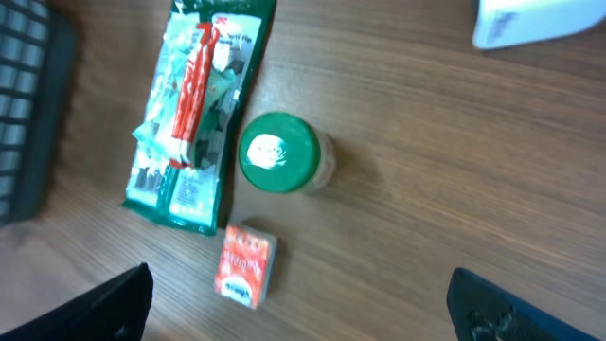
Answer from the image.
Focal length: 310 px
Placing cropped thumbnails of the white scanner and the green package side by side in their original left-to-right order, which would be at the left end, the green package or the white scanner?

the green package

Where would you grab the white scanner, its left or right side, to pull it out toward the nearest side edge of the image?

right

Suppose a radar at the camera lens pinged once. Would the echo off the white scanner arrive after the echo off the green package?

no

Would a stick that only spans the distance from the camera to the white scanner be long enough to touch the green package from the camera?

no

Which side of the green package is the midpoint between the green-lidded jar and the green package, right or left?

right

If a gradient fades the image to black at its top edge, which of the white scanner or the green package would be dimmed more?

the white scanner

